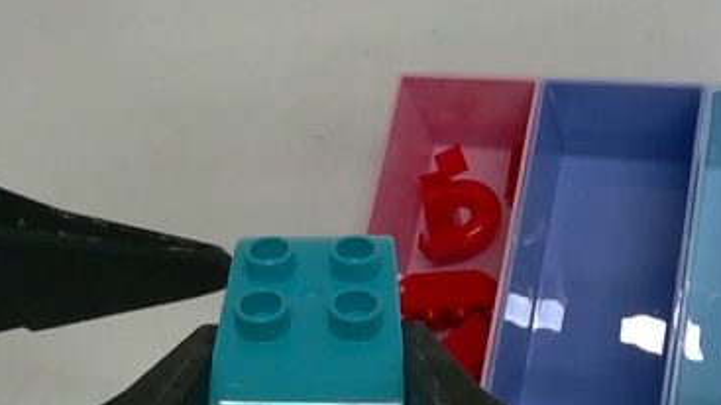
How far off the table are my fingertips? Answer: 0.278m
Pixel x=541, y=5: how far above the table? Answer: 0.000m
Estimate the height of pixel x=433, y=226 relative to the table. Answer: 0.017m
